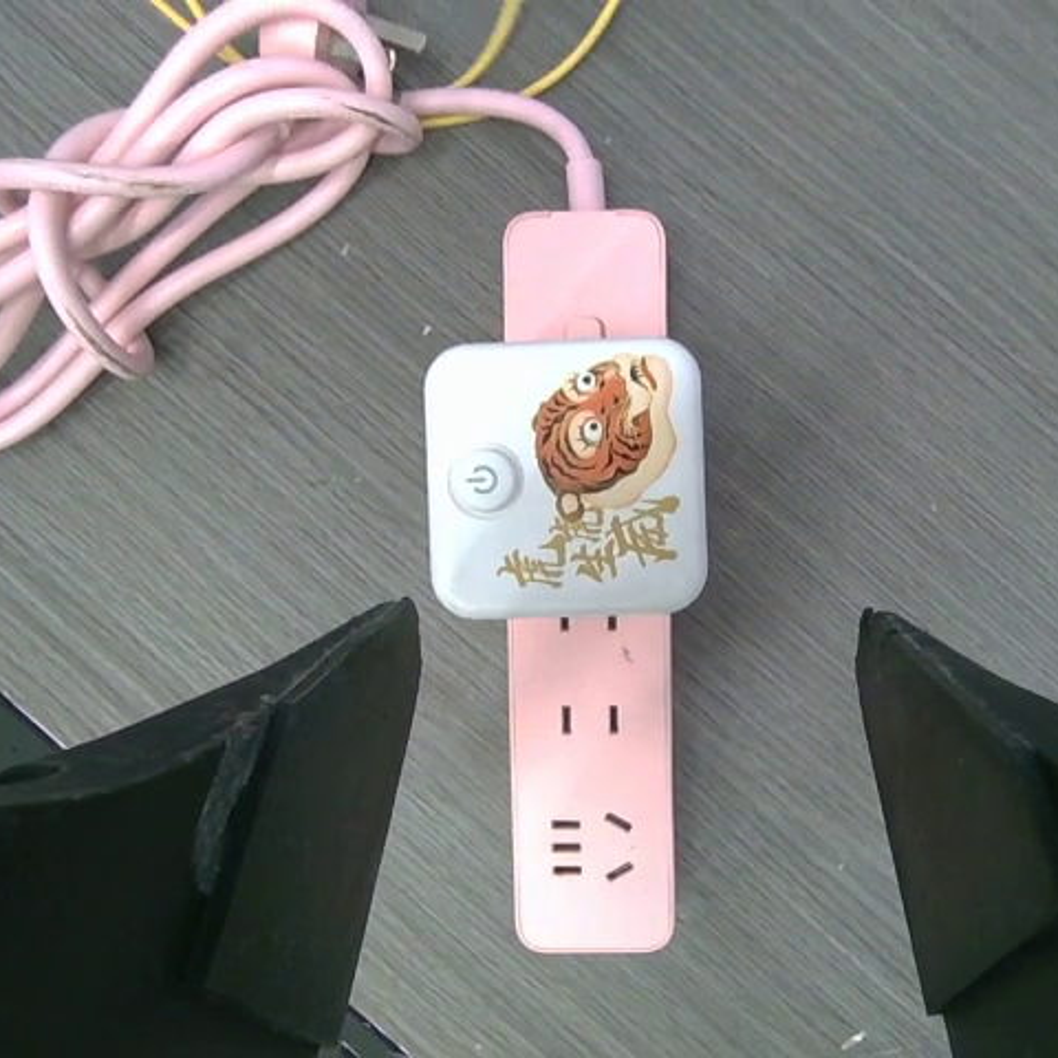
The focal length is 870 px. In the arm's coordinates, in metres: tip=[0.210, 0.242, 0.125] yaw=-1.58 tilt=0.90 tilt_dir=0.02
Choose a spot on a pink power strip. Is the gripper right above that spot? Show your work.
Pink power strip: at (587, 274)
Going straight down, the gripper lands at: (642, 621)
Offset right in the image: about -0.018 m
Offset up in the image: about 0.088 m
Image right, in the arm's axes = (cos(yaw), sin(yaw)) = (cos(-1.58), sin(-1.58)) = (-0.009, -1.000)
Image up, in the arm's axes = (-sin(yaw), cos(yaw)) = (1.000, -0.009)
Move = offset right * image right + offset up * image up = -0.018 * (-0.009, -1.000) + 0.088 * (1.000, -0.009) = (0.088, 0.017) m
Goal = tip + move = (0.210, 0.242) + (0.088, 0.017) = (0.298, 0.259) m
Length of the move = sqrt(0.088^2 + 0.017^2) = 0.090 m
Lined up (within 0.02 m)? 0.090 >= 0.02, so no
